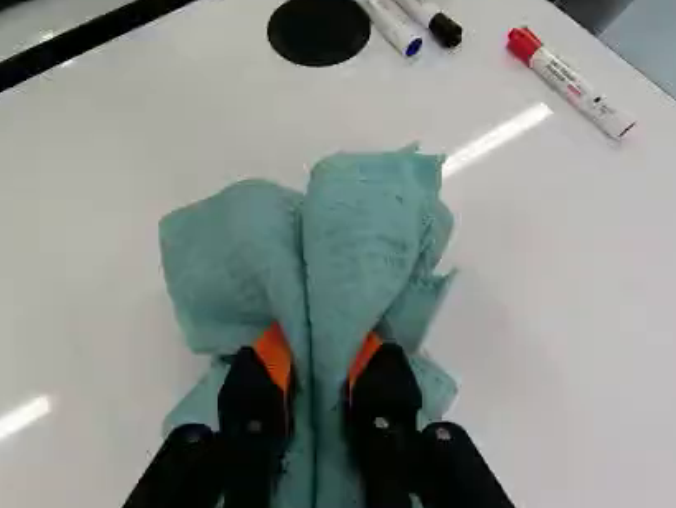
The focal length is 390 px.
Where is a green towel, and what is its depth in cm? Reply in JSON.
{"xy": [333, 261], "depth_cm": 13.0}
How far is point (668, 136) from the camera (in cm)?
29.8
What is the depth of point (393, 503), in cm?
10.0
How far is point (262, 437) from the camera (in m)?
0.12
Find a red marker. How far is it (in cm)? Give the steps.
Position in the image: (558, 75)
Edge pixels: (510, 32), (623, 132)
Size in pixels = √((623 − 510)² + (132 − 32)²) = 151 px
Physical size ≈ 12.0 cm
Distance from the camera = focal length × physical size / size in pixels = 390 × 12.0 / 151 = 31.0 cm
